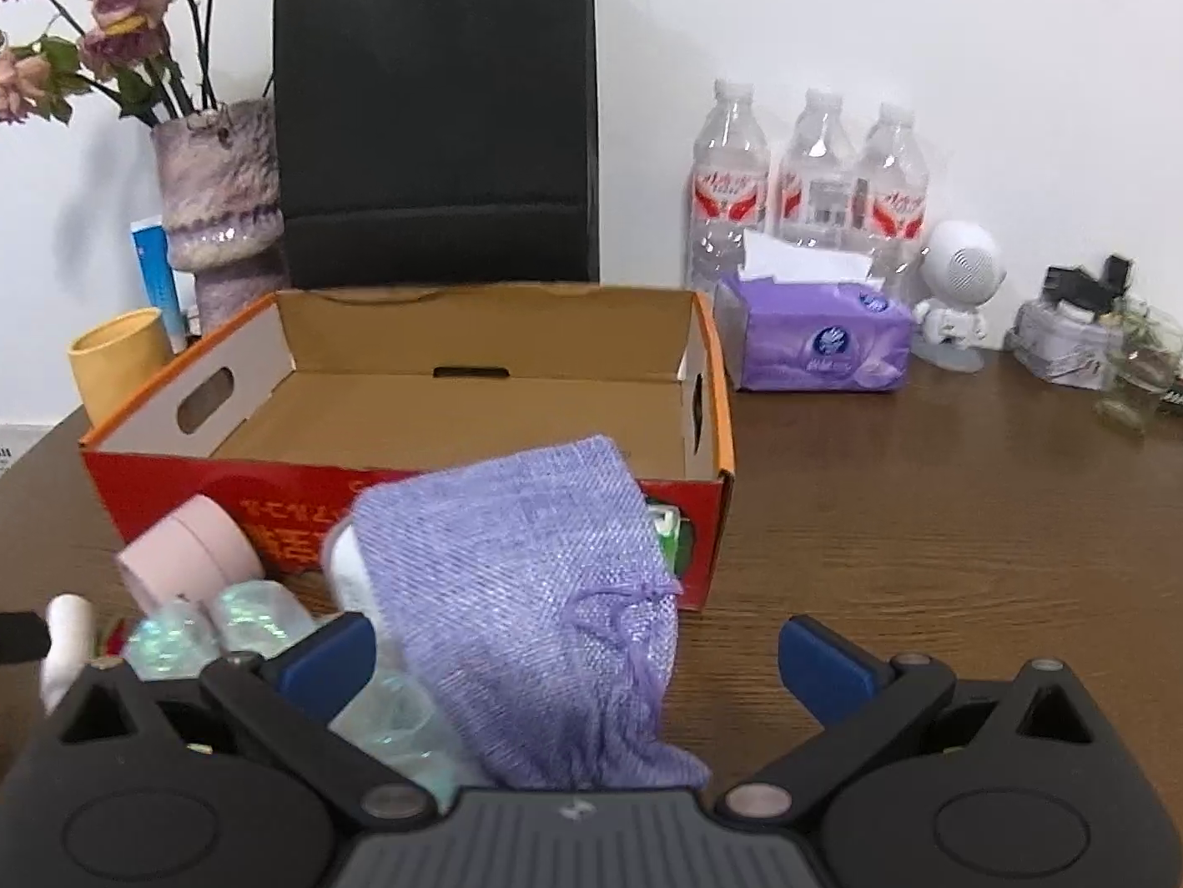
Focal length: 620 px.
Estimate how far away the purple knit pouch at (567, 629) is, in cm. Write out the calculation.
Actual size: about 8.4 cm
Opposite edges: (408, 665), (675, 605)
Size in pixels = sqrt((675 - 408)^2 + (665 - 605)^2) = 274 px
Distance from the camera = focal length * actual size / size in pixels = 620 * 8.4 / 274 = 19.0 cm
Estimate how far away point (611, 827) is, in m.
0.052
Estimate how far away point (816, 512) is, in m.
0.323
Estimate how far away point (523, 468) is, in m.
0.216
